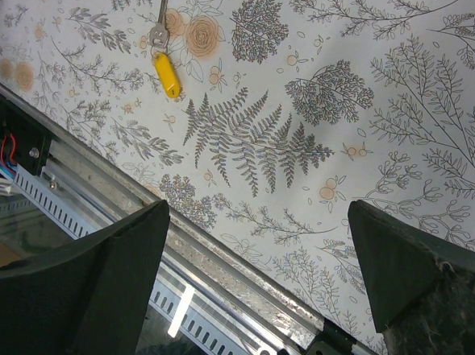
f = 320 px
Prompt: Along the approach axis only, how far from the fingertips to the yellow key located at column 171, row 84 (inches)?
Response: ~7.6 inches

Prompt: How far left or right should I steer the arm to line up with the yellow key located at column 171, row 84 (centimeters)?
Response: left by 9.3 centimeters

